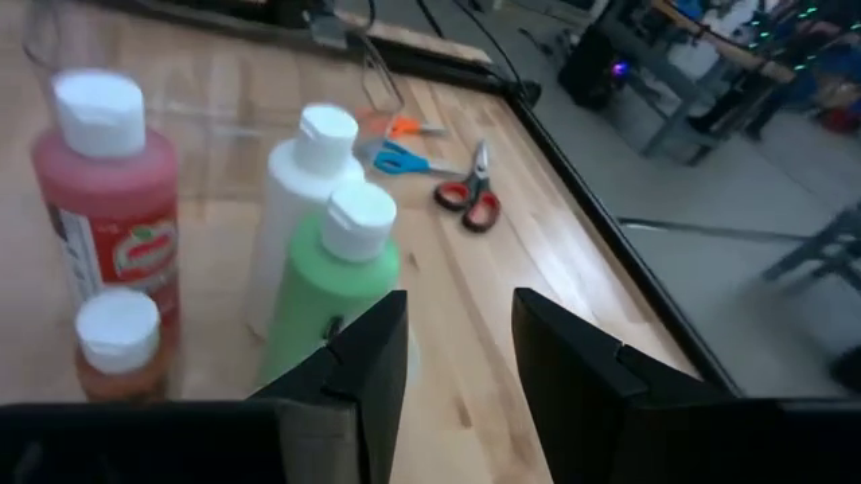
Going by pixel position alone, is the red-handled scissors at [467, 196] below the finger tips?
no

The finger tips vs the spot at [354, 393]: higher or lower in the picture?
higher

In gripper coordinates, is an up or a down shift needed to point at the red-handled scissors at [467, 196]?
down

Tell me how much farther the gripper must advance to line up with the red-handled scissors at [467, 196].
approx. 38.0cm

